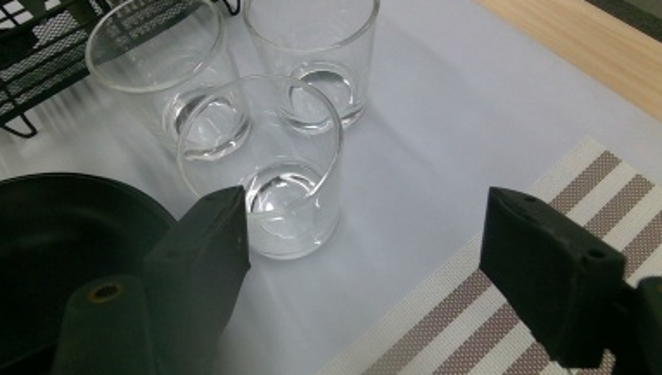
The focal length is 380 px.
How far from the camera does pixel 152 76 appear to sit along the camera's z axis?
234 millimetres

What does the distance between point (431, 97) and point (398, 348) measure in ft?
0.563

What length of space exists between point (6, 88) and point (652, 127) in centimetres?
44.7

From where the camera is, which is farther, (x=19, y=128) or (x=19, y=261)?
(x=19, y=128)

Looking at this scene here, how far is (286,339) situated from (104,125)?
207 mm

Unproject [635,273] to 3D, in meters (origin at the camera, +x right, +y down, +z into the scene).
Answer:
(0.171, 0.049, 0.209)

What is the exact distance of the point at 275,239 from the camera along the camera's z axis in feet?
0.636

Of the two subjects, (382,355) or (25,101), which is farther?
(25,101)

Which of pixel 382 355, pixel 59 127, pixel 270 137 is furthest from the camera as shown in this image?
pixel 59 127

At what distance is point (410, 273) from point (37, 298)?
209mm

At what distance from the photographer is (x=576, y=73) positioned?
275 millimetres

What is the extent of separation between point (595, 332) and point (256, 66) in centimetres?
27.7

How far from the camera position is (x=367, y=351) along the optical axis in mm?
200

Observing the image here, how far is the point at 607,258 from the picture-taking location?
0.218 feet

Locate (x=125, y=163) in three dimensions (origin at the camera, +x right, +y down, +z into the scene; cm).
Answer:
(-14.4, -1.7, 26.3)

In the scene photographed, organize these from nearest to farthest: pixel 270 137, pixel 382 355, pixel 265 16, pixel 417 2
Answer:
pixel 382 355 < pixel 265 16 < pixel 270 137 < pixel 417 2

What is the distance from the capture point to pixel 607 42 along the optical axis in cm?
31.2

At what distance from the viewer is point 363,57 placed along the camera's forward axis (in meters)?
0.211

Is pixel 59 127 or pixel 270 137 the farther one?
pixel 59 127

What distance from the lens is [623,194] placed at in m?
0.230

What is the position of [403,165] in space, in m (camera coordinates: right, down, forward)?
(0.048, -0.015, 0.249)

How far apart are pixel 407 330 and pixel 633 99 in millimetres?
254

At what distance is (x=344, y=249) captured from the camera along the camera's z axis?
0.740ft
